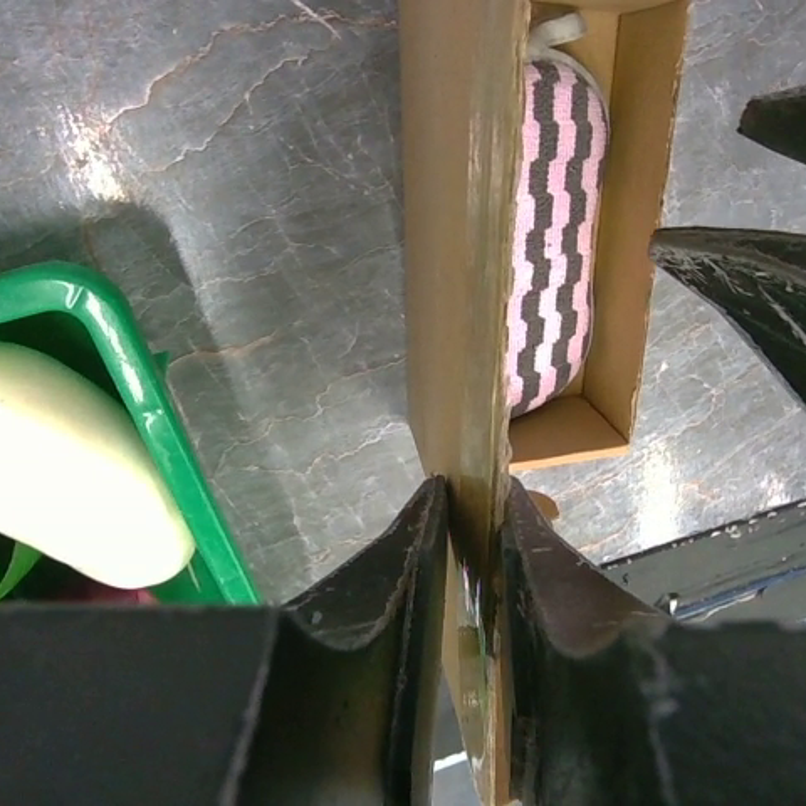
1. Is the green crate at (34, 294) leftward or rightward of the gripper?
It's left for the green crate.
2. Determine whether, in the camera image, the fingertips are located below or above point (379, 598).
The fingertips appear above point (379, 598) in the camera image.
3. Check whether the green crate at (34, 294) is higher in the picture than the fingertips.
Yes.
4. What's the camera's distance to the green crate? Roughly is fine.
The green crate sits about 0.18 metres away.
